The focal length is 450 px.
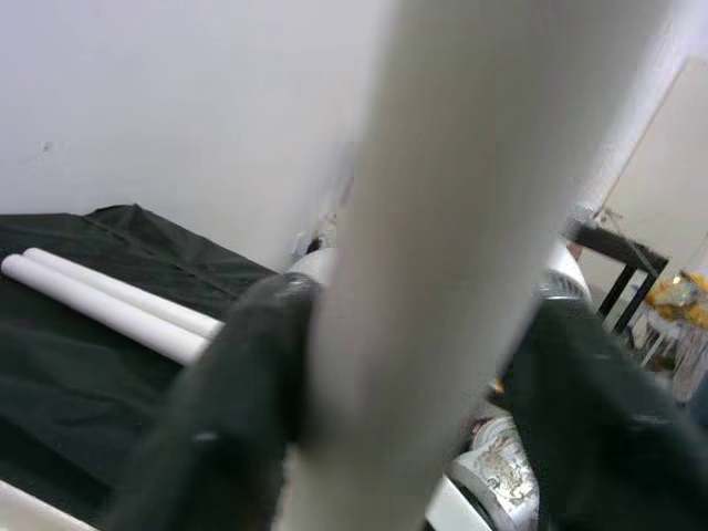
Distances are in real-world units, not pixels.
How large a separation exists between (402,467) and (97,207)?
78.1 centimetres

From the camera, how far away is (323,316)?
6.9cm

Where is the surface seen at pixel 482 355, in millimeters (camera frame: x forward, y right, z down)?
(65, 18, 14)

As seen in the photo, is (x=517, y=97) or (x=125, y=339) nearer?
(x=517, y=97)

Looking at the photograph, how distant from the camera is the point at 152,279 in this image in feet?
2.286

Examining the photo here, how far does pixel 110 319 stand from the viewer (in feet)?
1.521

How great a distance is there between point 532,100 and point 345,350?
44 millimetres

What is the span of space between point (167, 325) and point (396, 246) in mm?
466

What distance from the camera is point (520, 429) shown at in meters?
0.069

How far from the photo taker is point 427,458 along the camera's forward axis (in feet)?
0.243

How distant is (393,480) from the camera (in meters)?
0.073

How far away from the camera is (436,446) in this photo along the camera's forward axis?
0.241 ft

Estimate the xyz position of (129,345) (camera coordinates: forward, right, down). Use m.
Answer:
(0.456, -0.240, 0.088)

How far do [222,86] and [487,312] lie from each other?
0.918 meters

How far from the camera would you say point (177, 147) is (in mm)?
820

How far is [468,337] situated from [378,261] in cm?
1.7

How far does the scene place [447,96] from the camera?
6.2cm

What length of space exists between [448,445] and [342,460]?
1.8 centimetres

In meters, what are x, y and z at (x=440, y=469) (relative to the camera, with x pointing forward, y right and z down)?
(0.079, 0.014, 0.037)
